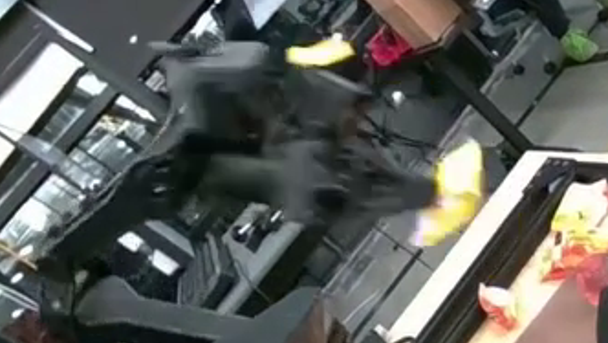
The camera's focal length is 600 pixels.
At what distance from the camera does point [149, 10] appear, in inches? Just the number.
131.6
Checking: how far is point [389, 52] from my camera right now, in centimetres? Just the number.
279.5
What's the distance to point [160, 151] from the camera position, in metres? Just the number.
0.505
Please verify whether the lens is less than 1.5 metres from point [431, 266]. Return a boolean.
false
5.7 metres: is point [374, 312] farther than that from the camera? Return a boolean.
false
